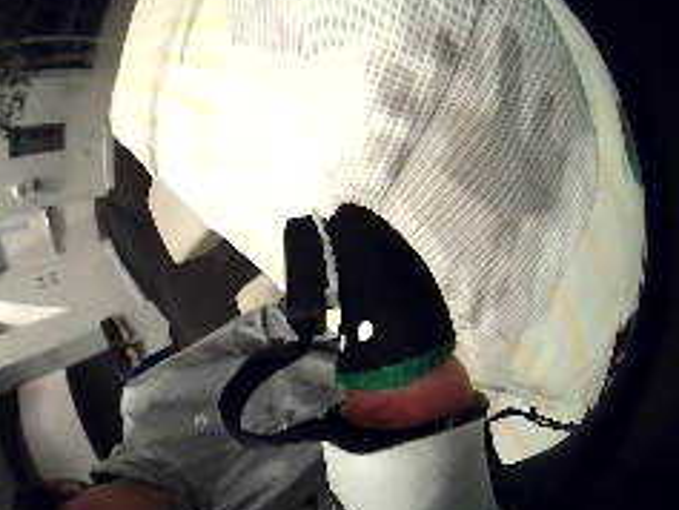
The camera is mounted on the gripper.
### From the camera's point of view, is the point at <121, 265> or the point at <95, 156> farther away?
The point at <121, 265>

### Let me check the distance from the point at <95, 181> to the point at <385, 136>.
3417 millimeters

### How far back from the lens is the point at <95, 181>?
1551 millimeters

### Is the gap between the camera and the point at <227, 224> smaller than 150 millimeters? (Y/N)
N

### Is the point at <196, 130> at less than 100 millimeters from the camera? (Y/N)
N

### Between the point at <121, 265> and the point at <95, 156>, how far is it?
1552 millimeters

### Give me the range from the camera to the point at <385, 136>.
159 millimeters

